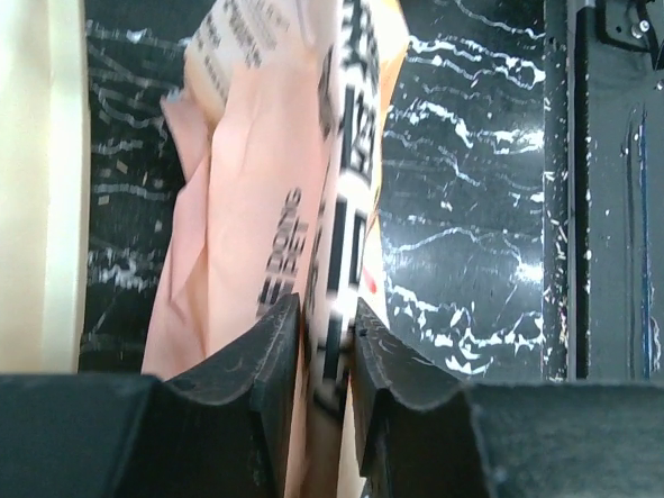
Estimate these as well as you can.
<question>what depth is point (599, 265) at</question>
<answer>Around 36.5 cm.</answer>
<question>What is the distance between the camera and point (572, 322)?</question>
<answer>Around 36.0 cm.</answer>
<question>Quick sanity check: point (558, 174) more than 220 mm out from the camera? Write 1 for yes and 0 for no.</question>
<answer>1</answer>
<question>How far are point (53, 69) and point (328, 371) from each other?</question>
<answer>Around 17.4 cm.</answer>
